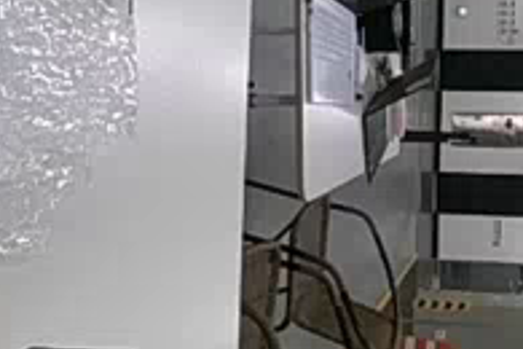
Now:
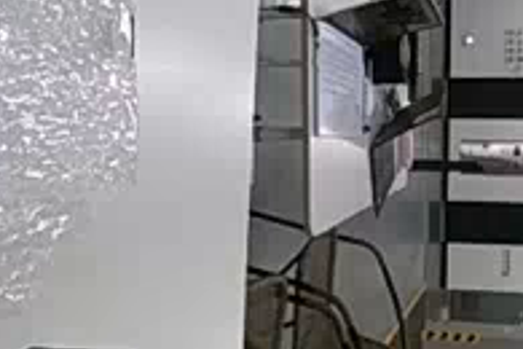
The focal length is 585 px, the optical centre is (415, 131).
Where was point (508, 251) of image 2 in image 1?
[499, 221]
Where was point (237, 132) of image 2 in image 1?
[232, 94]
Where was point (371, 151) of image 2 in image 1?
[364, 119]
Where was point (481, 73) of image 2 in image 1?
[474, 45]
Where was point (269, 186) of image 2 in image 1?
[262, 152]
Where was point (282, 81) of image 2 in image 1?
[276, 48]
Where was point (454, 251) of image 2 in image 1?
[445, 221]
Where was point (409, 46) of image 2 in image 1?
[401, 15]
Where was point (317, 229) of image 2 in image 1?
[311, 194]
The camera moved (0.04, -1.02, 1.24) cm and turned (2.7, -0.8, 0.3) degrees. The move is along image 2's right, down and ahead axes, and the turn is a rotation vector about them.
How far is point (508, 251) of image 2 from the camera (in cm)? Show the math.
Same point in image 1: (499, 221)
Lens distortion: small
With the camera's turn undone = (499, 221) rotated by (-2.7, 0.8, -0.3) degrees = (509, 249)
Shift in y = 249 - 251 = -2 px, too small to triangulate
Estimated depth ≈ 770.6 cm
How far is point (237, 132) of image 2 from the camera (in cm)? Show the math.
Same point in image 1: (232, 94)
Lens distortion: small
With the camera's turn undone = (232, 94) rotated by (-2.7, 0.8, -0.3) degrees = (241, 123)
Shift in y = 123 - 132 = -9 px, too small to triangulate
Estimated depth ≈ 60.4 cm
